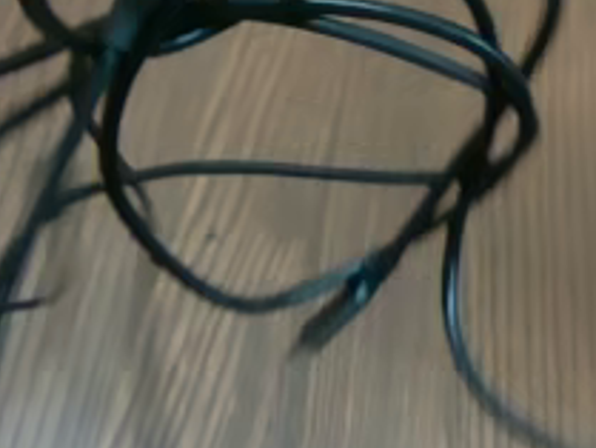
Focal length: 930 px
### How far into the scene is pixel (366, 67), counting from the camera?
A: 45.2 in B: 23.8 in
B

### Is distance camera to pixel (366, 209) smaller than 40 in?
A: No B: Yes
B

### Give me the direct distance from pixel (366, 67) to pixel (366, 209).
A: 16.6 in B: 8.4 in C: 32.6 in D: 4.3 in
D

